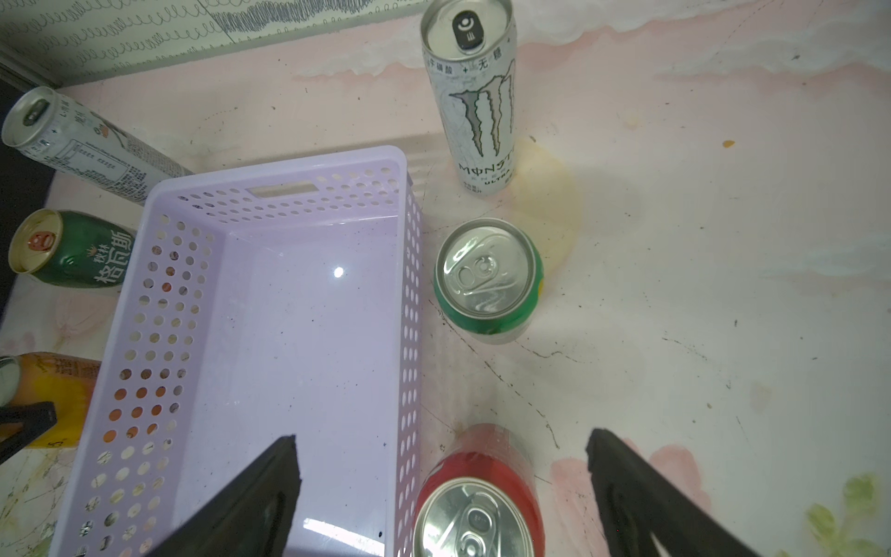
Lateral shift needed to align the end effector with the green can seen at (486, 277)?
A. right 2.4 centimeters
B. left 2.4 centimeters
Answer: A
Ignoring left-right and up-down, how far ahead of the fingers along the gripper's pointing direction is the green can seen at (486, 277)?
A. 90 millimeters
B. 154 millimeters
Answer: A
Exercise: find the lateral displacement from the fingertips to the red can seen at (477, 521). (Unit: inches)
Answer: right 0.6 inches
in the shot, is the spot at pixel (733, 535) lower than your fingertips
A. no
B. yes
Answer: B
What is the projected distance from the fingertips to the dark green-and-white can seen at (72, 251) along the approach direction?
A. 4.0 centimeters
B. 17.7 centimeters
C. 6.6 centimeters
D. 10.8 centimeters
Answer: B
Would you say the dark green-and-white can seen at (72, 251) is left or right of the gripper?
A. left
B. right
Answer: A
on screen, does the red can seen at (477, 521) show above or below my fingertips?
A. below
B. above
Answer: A
